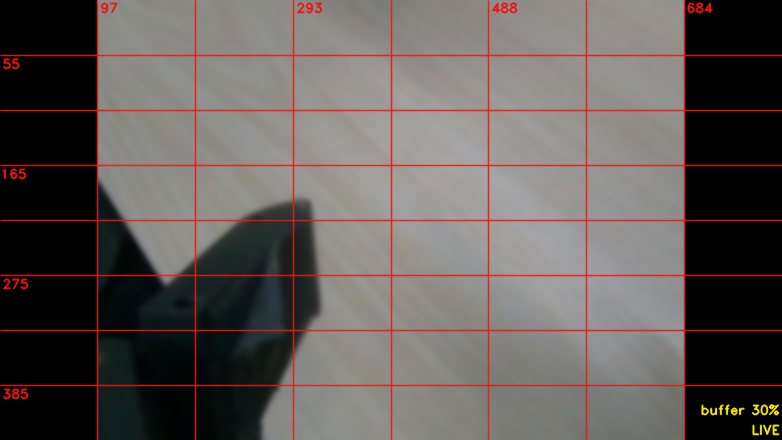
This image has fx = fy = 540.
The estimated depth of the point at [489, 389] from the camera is 0.128 m.
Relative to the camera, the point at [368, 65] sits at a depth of 0.189 m.
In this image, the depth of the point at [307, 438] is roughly 0.135 m.
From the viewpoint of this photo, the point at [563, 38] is 0.172 m away.
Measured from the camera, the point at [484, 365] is 0.131 m away.
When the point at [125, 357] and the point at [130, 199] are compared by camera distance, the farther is the point at [130, 199].
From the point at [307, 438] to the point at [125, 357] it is 0.078 m.
